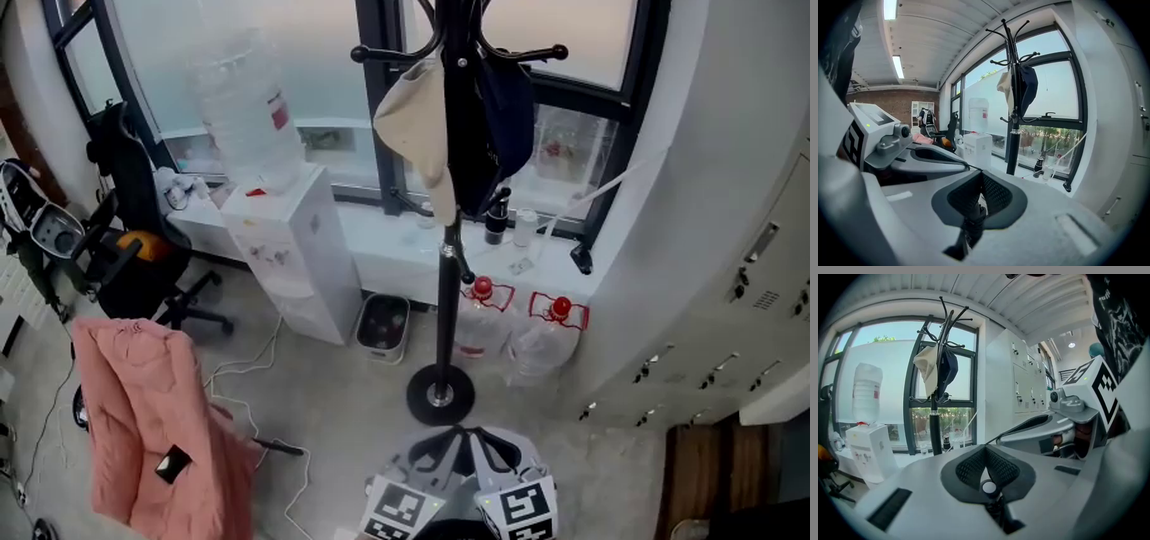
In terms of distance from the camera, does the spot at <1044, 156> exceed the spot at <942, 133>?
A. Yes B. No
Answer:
B.
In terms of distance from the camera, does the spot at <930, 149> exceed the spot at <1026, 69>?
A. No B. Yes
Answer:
A.
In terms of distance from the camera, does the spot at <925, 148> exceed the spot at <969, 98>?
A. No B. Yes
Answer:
A.
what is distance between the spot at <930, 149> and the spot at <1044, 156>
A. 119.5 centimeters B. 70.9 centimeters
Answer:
A.
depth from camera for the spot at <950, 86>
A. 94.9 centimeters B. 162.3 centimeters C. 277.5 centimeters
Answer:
C.
